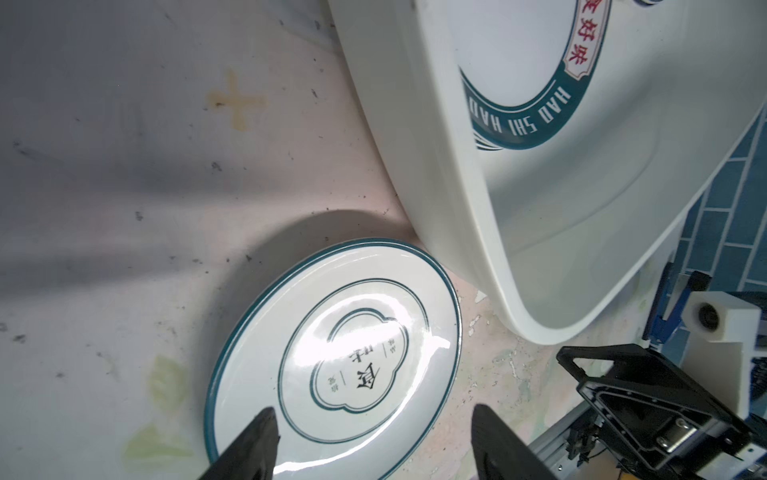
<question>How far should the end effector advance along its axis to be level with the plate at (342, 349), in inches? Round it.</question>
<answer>3 in.</answer>
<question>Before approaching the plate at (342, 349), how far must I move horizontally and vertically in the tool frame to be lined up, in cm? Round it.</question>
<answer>Left by 2 cm and down by 4 cm.</answer>
